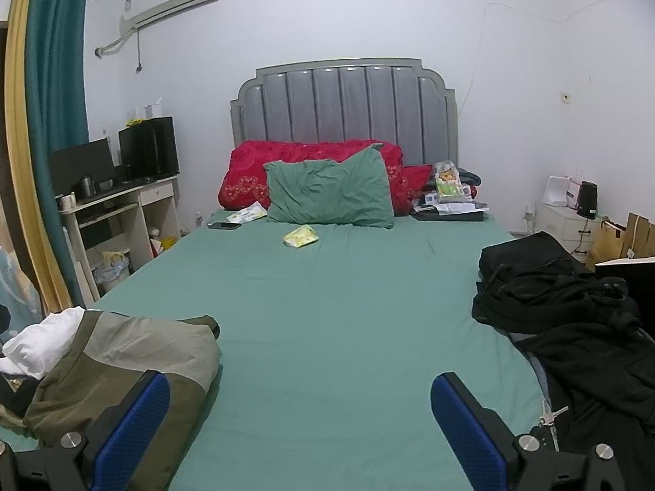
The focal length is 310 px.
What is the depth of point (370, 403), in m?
0.46
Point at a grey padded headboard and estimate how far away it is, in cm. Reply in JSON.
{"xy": [394, 100], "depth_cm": 160.2}
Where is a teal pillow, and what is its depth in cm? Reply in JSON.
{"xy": [316, 189], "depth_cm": 135.4}
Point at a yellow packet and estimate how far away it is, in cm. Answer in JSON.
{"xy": [304, 235], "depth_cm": 114.8}
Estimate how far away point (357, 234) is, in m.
1.20
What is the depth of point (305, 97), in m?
1.70
